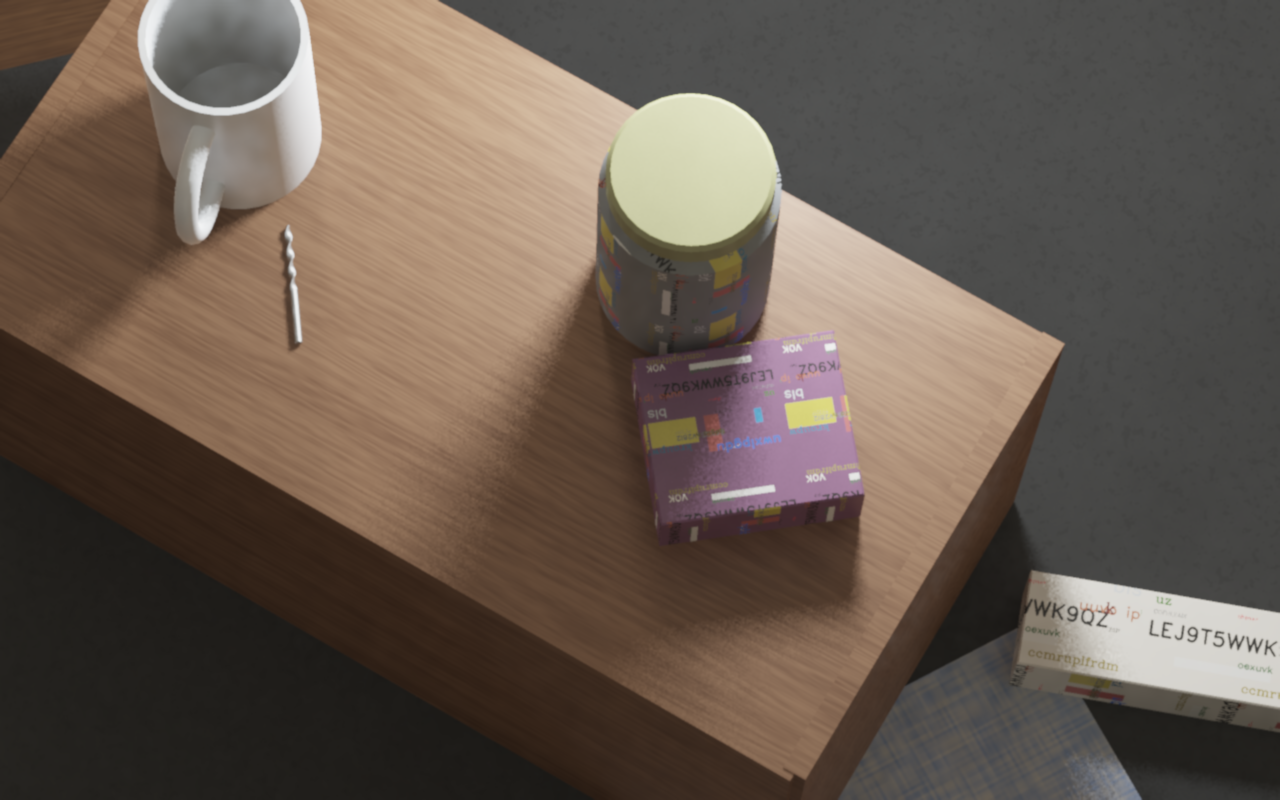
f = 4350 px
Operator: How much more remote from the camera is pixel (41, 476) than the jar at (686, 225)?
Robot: Roughly 1.0 feet farther from the camera.
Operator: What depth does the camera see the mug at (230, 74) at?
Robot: It's 6.2 feet away.
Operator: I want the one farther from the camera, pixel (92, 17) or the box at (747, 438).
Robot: My answer is pixel (92, 17).
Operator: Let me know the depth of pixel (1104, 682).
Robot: I'd estimate 6.6 feet.
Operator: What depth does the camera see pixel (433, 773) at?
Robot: 6.6 feet from the camera.
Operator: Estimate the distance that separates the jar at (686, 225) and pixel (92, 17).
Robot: About 4.8 feet, straight-line.
